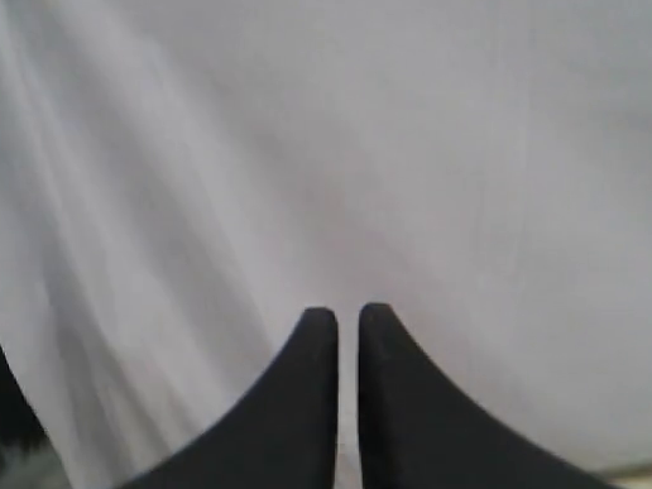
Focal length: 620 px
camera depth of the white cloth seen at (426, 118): 0.547 metres
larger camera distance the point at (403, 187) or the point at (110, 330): The point at (110, 330)
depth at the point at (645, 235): 0.527 metres
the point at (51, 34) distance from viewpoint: 0.647 metres
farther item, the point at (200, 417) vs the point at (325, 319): The point at (200, 417)
